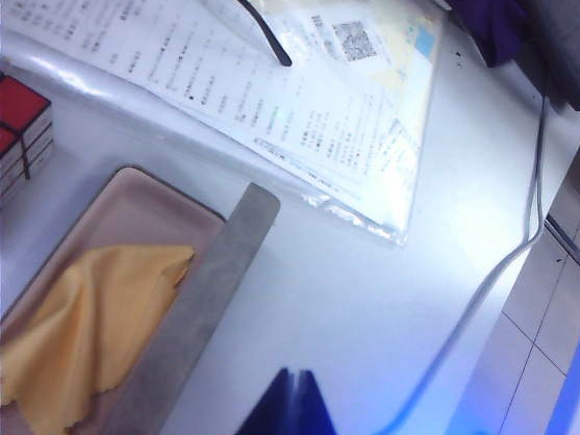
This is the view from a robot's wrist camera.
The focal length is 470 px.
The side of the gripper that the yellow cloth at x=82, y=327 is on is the left.
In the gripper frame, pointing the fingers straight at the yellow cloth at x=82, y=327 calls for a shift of 110 millimeters left and 83 millimeters down.
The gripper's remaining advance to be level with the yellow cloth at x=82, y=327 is 93 millimeters.
